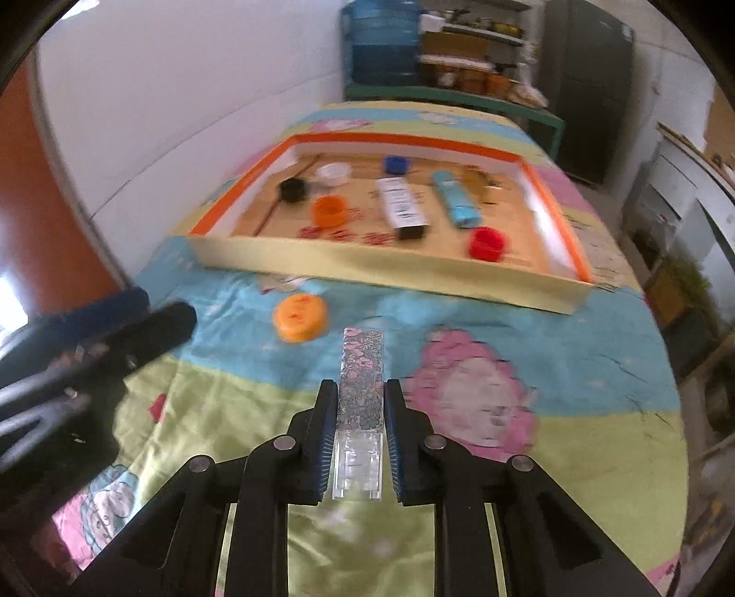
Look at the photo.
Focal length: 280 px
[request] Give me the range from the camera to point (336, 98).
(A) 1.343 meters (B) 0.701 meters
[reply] (B) 0.701 meters
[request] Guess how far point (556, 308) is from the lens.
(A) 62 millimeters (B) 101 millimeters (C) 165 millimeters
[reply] (C) 165 millimeters
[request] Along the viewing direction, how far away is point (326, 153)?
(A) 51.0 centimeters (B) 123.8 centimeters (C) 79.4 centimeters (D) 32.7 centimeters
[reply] (D) 32.7 centimeters
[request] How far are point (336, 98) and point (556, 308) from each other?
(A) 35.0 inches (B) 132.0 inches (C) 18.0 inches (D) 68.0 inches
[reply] (A) 35.0 inches
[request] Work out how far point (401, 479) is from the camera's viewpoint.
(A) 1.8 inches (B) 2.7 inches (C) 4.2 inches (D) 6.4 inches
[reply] (B) 2.7 inches
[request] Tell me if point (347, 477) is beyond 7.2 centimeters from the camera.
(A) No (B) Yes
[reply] (B) Yes
